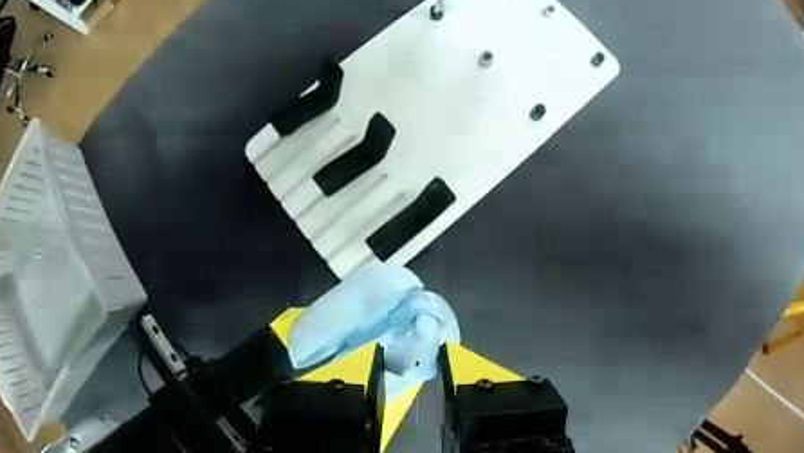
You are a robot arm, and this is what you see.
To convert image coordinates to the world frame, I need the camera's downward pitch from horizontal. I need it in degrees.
85
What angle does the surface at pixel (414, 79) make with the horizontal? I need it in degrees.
0
